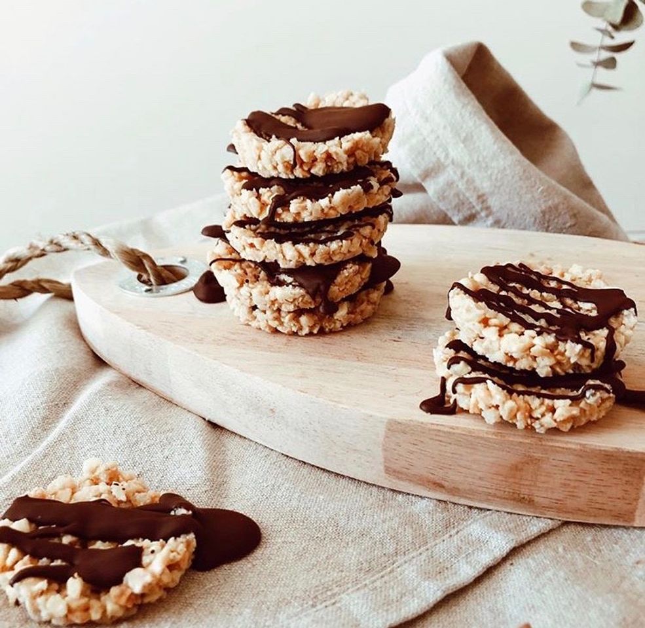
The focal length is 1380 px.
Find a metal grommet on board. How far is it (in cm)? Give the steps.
Position in the image: (169, 288)
Edge pixels: (121, 289), (207, 267)
Size in the image = √((207 - 121)² + (289 - 267)²) = 89 px
True size ≈ 3.6 cm
Depth = focal length × true size / size in the image = 1380 × 3.6 / 89 = 55.8 cm
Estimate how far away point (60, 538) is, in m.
0.43
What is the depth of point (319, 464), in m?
0.47
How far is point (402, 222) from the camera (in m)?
0.64
